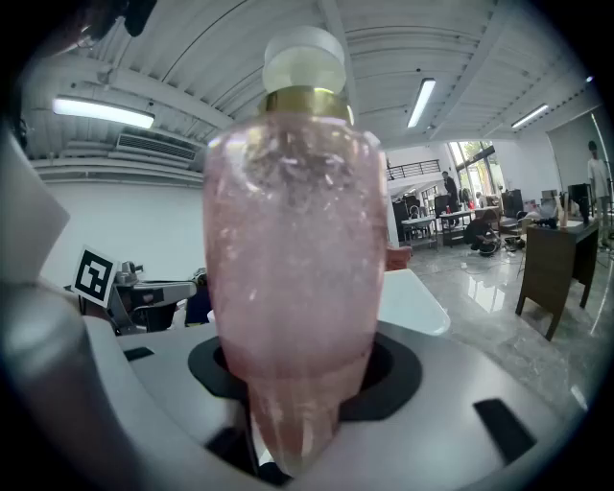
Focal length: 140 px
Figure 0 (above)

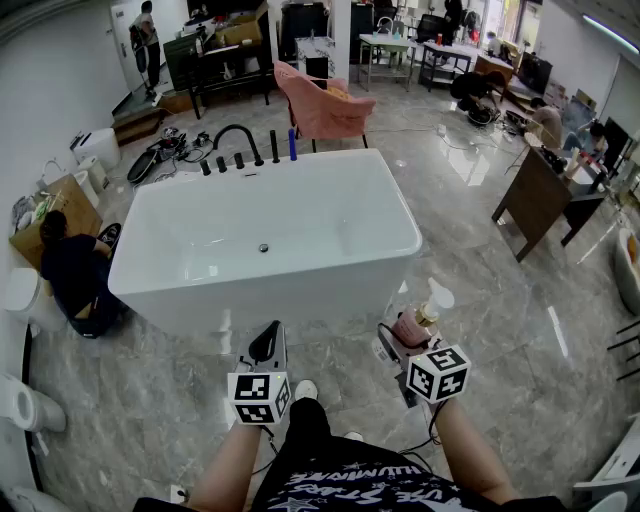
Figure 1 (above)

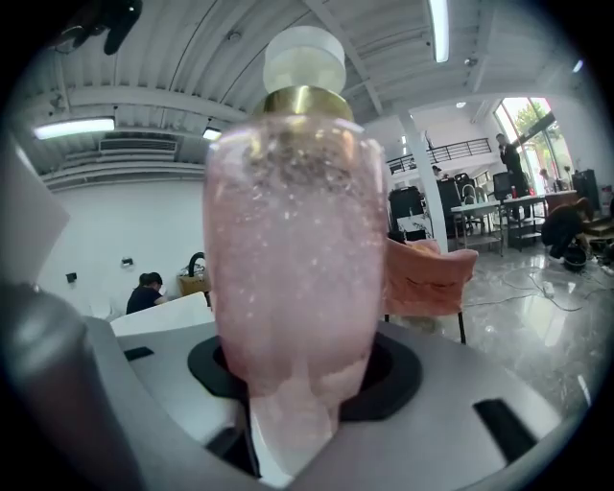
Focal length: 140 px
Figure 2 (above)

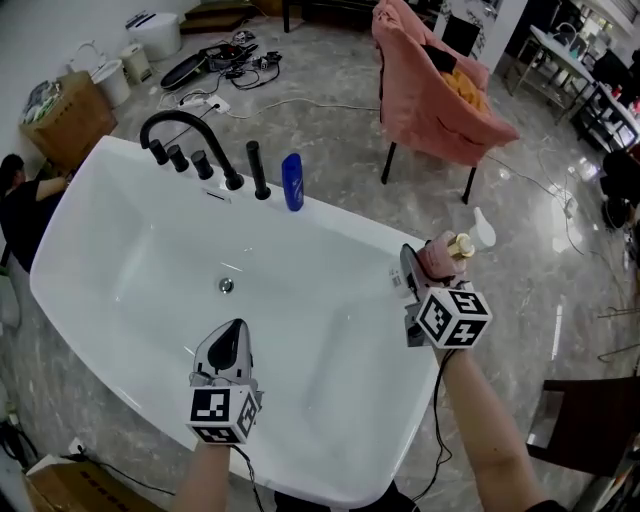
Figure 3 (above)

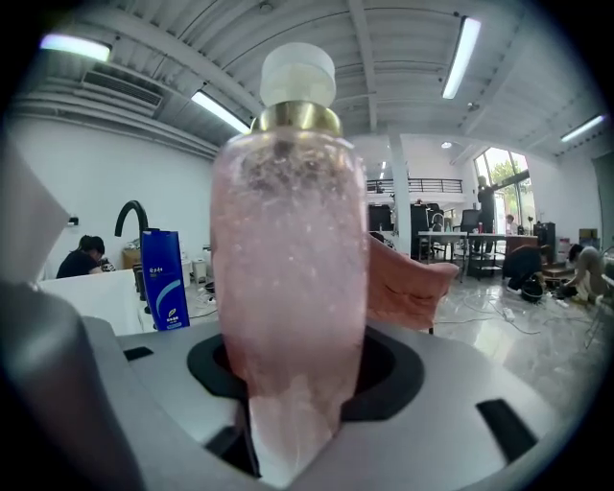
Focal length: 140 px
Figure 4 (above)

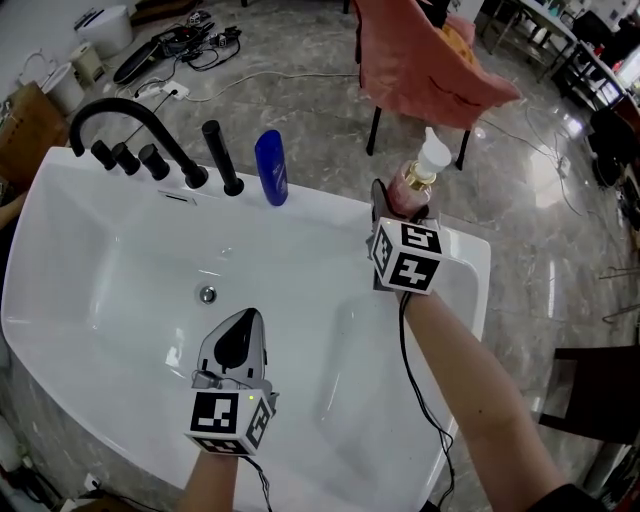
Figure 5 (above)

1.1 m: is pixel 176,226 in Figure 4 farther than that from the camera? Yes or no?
yes
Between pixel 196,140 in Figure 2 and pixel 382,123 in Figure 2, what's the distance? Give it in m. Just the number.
3.45
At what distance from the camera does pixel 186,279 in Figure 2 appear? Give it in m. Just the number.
1.66
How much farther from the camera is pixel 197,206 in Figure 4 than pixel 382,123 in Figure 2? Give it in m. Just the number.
0.45
